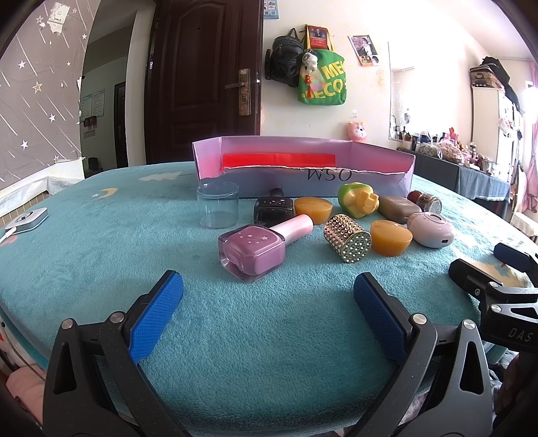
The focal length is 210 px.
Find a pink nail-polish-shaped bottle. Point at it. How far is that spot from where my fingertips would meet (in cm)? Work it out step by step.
Where the fingertips would meet: pixel (266, 268), depth ≈ 13.1 cm
Pink nail-polish-shaped bottle: pixel (251, 251), depth ≈ 11.6 cm
Forward = object depth - fingertip depth = 11.6 - 13.1 = -1.5 cm
Right of the fingertips ≈ -0.9 cm
Down from the fingertips ≈ -1.4 cm
Straight-line distance = √(forward² + right² + down²) = √((-1.5)² + (-0.9)² + (-1.4)²) = 2.2 cm
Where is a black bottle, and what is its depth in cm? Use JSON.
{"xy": [273, 210], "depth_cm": 17.4}
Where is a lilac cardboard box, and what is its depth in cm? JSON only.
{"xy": [307, 181], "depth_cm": 24.1}
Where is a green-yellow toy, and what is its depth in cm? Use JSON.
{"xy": [357, 199], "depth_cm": 19.1}
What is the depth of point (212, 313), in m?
0.09
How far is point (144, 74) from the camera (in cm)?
103.1
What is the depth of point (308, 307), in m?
0.10
